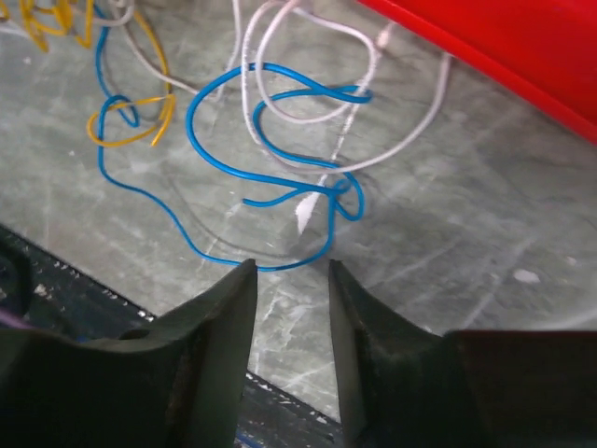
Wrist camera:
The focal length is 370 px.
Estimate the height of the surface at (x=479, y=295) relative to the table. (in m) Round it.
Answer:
0.00 metres.
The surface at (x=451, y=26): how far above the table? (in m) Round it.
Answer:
0.04 metres.
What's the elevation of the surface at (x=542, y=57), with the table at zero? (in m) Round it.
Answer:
0.04 metres.
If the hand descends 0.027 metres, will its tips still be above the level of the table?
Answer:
No.
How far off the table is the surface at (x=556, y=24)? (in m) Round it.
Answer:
0.04 metres.
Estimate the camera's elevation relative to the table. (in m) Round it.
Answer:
0.13 metres.
